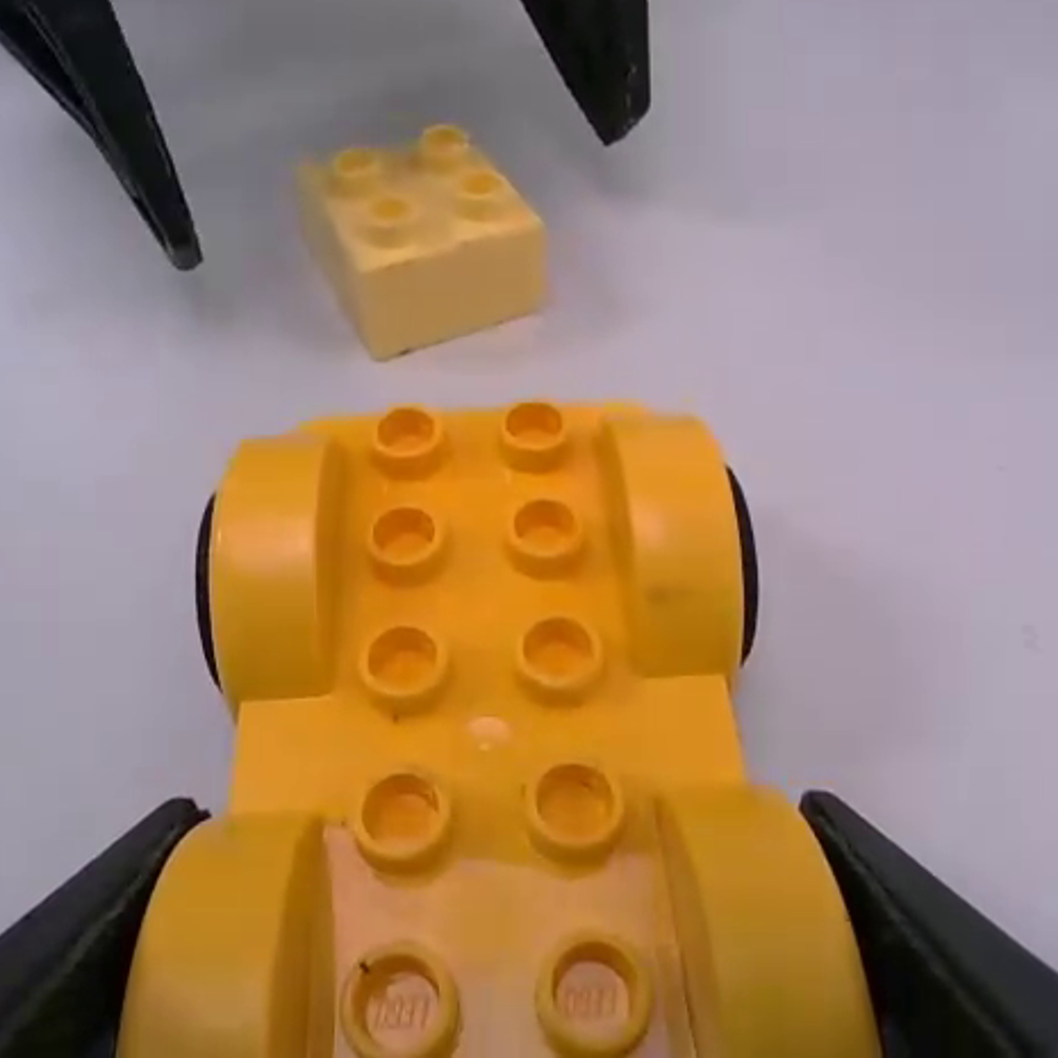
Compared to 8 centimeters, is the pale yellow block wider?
no
